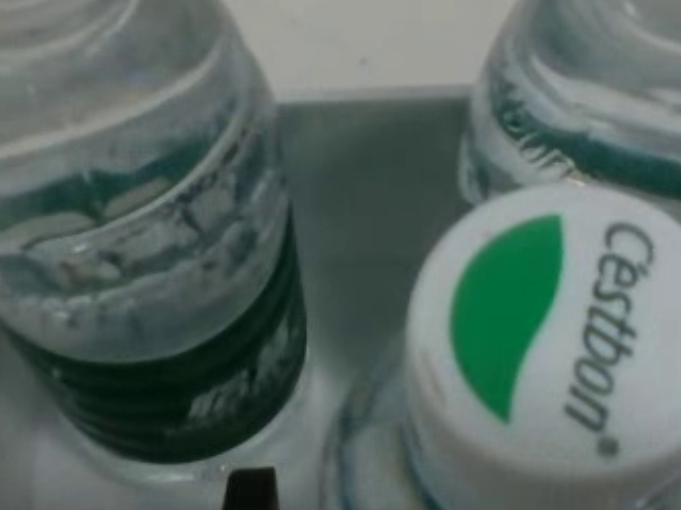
- So how far away from us is the spot at (348, 118) in this picture?
[A] 25.9 centimeters
[B] 7.6 centimeters
[C] 11.5 centimeters
[D] 17.2 centimeters
- [A] 25.9 centimeters
- The spot at (272, 332) and the spot at (313, 484): which is further from the camera?
[A] the spot at (313, 484)
[B] the spot at (272, 332)
- [A] the spot at (313, 484)
- distance from camera to the spot at (163, 416)?
[A] 96.7 centimeters
[B] 38.1 centimeters
[C] 24.0 centimeters
[D] 60.7 centimeters
- [C] 24.0 centimeters
- What's the straight distance from the spot at (513, 323) over to the spot at (163, 416)?
[A] 9.0 centimeters
[B] 13.8 centimeters
- [B] 13.8 centimeters
- Estimate the distance between the camera and the spot at (373, 138).
[A] 11.8 centimeters
[B] 26.7 centimeters
[C] 17.7 centimeters
- [B] 26.7 centimeters
- what is distance between the spot at (313, 484) and the spot at (272, 332)
[A] 3.0 centimeters
[B] 7.3 centimeters
[C] 11.3 centimeters
[D] 4.7 centimeters
- [B] 7.3 centimeters
- Figure out whether the spot at (83, 402) or the spot at (513, 323) is nearer the camera.
[A] the spot at (513, 323)
[B] the spot at (83, 402)
- [A] the spot at (513, 323)
- If you stretched a string from the spot at (83, 402) straight to the spot at (373, 138), how long would it be?
[A] 8.2 centimeters
[B] 29.7 centimeters
[C] 15.7 centimeters
- [A] 8.2 centimeters
